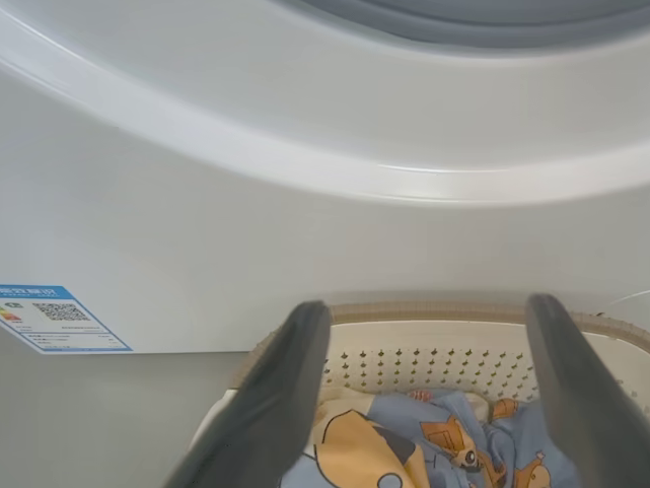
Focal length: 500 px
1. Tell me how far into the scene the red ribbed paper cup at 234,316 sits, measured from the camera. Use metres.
The camera can't see the red ribbed paper cup from here.
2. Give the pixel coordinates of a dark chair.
The camera can't see the dark chair from here.
3. What distance separates point 296,24 from the camera (metres)?
~0.191 meters
4. hey which is further back, point 64,255 or point 597,486
point 64,255
